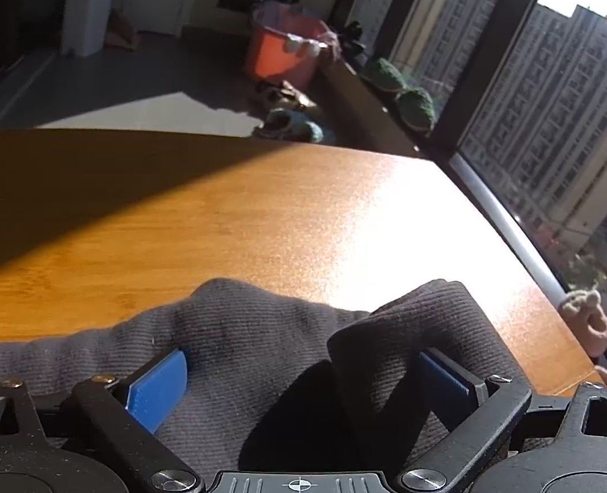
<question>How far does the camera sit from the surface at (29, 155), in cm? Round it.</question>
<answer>Maybe 23 cm.</answer>
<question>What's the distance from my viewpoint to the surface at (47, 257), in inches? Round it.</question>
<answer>I'd say 7 in.</answer>
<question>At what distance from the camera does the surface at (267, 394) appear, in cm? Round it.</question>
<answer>That's 16 cm.</answer>
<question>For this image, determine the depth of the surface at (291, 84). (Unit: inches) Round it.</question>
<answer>It's roughly 74 in from the lens.</answer>
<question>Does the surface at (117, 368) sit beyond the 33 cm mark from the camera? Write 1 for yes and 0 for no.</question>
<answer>0</answer>
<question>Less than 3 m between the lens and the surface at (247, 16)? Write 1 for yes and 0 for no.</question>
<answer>1</answer>
